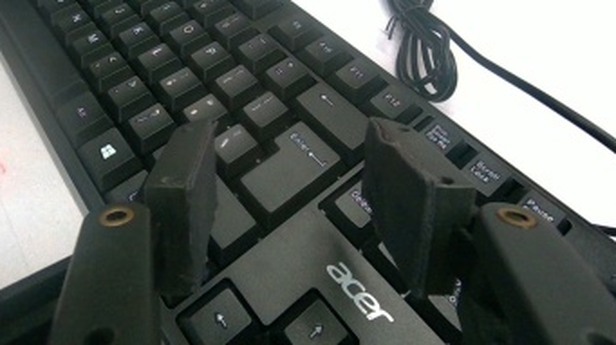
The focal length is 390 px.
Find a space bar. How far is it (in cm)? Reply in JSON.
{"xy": [60, 83], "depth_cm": 16.7}
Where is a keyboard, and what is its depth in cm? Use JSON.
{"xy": [150, 42], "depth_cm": 17.9}
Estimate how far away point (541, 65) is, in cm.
19.9
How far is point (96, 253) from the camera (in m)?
0.062
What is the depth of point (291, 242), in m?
0.127
